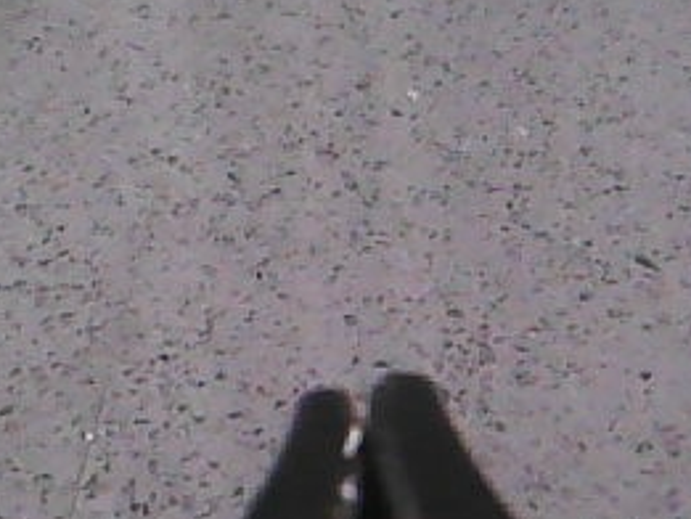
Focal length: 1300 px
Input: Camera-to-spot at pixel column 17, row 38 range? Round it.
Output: Depth: 0.37 m.
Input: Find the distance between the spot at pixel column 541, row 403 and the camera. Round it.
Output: The camera is 0.29 m from the spot at pixel column 541, row 403.
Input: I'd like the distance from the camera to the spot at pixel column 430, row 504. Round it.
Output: About 0.09 m.
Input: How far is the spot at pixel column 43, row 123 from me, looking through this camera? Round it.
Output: 0.35 m from the camera.
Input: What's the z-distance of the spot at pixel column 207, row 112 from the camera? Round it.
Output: Maybe 0.35 m.
